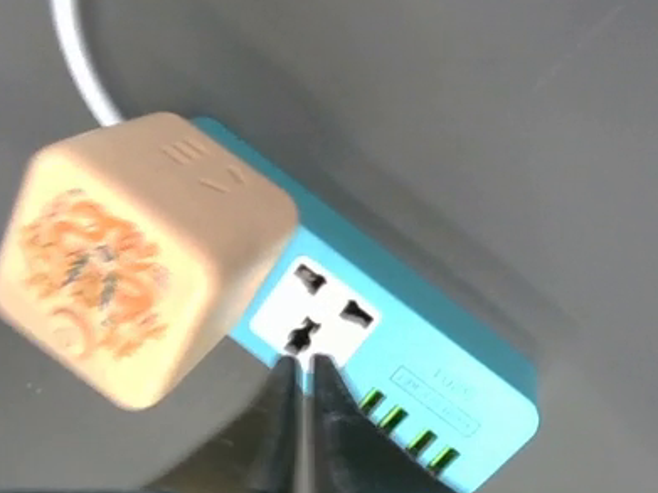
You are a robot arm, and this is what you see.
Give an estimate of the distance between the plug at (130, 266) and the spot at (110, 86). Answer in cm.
11.5cm.
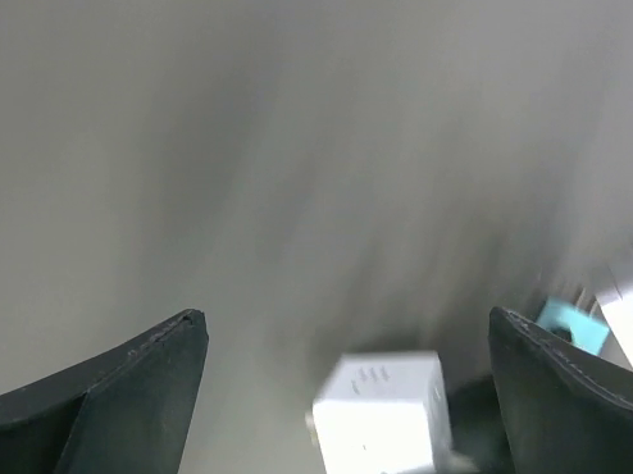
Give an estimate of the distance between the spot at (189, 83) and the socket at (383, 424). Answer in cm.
21.6cm.
